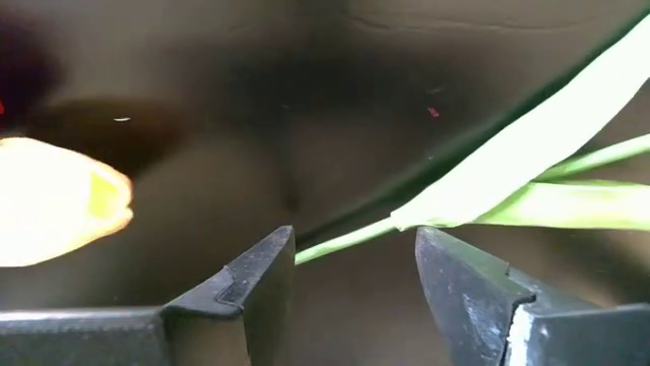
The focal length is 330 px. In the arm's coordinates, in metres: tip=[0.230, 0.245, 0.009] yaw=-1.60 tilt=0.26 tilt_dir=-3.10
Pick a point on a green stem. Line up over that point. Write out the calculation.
Green stem: pixel (345, 241)
Where the gripper would land: (359, 210)
Offset right in the picture ≈ -0.005 m
Offset up in the picture ≈ -0.015 m
Picture right, in the arm's axes = (cos(yaw), sin(yaw)) = (cos(-1.60), sin(-1.60)) = (-0.029, -1.000)
Picture up, in the arm's axes = (-sin(yaw), cos(yaw)) = (1.000, -0.029)
Move = offset right × picture right + offset up × picture up = -0.005 × (-0.029, -1.000) + (-0.015) × (1.000, -0.029) = (-0.015, 0.005) m
New position = tip + move = (0.230, 0.245) + (-0.015, 0.005) = (0.215, 0.250) m
Distance to move = √((-0.015)² + 0.005²) = 0.016 m
Lined up before the move (within 0.02 m)? 0.016 < 0.02, so yes
